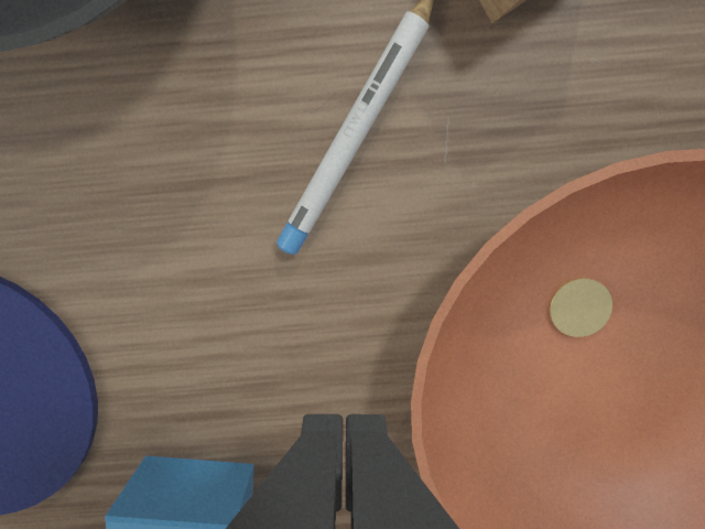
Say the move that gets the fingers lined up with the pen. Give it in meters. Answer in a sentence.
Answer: The alignment correction needed for the pen in the tool frame is 0.004 m to the right and 0.064 m up.
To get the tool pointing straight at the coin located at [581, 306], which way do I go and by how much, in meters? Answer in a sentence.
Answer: The alignment correction needed for the coin located at [581, 306] in the tool frame is 0.080 m to the right and 0.005 m up.
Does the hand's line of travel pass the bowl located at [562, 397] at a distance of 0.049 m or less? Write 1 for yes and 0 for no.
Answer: 0
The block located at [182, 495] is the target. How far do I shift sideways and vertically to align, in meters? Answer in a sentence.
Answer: Lining up the fingers on the block located at [182, 495] means moving them 0.057 m to the left and 0.059 m down.
